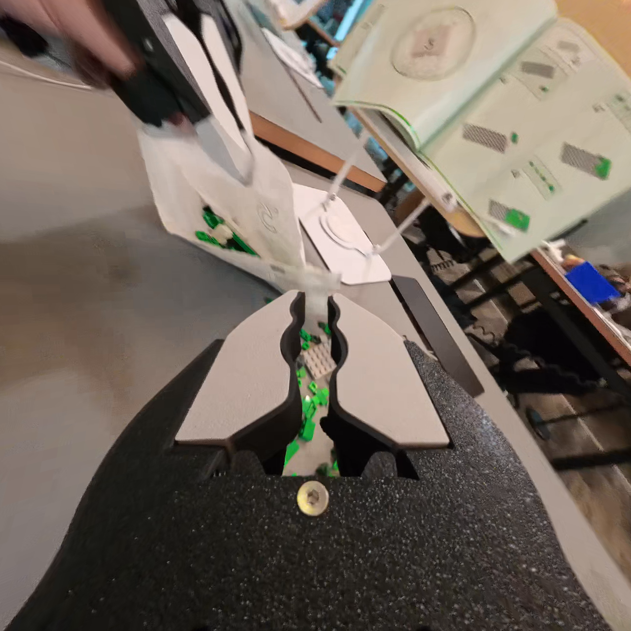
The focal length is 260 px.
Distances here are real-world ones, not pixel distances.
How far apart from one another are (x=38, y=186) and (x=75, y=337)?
0.488 feet

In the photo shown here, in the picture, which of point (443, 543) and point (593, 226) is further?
point (593, 226)

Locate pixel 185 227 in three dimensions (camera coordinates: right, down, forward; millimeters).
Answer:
(-112, -75, 227)

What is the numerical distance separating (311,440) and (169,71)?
26.0cm

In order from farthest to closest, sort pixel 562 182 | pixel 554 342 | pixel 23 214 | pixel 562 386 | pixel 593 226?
pixel 593 226 > pixel 562 386 > pixel 554 342 > pixel 562 182 > pixel 23 214

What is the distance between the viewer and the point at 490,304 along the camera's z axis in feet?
10.890

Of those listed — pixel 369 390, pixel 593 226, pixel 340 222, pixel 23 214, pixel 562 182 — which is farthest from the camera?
pixel 593 226

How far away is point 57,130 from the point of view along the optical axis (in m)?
0.264

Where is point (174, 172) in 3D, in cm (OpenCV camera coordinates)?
(-10.4, -10.5, 19.4)

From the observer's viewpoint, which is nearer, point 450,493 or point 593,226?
point 450,493

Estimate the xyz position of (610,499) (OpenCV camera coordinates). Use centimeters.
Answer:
(246.3, 153.1, 220.8)

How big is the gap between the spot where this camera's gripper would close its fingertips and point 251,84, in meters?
0.585

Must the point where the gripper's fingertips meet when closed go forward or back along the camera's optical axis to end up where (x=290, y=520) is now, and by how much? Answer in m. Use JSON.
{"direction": "back", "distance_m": 0.097}

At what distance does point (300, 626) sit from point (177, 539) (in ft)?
0.075

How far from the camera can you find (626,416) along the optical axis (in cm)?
293.9

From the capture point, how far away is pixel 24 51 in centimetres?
15.1

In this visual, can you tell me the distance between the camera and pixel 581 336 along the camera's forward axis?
3.969 feet

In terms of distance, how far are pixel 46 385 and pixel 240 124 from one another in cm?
20.9

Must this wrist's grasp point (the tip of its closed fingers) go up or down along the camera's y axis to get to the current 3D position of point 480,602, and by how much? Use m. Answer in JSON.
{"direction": "down", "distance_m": 0.051}

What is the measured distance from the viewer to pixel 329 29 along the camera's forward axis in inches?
168.10

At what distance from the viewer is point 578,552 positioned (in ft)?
1.192

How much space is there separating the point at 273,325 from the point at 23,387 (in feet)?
0.554

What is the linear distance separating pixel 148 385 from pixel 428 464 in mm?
197

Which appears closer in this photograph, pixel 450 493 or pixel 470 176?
pixel 450 493

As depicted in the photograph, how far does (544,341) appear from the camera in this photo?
1.394 m

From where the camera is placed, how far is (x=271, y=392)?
0.075m

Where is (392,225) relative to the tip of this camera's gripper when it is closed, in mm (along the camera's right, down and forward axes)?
(196, -218, 527)
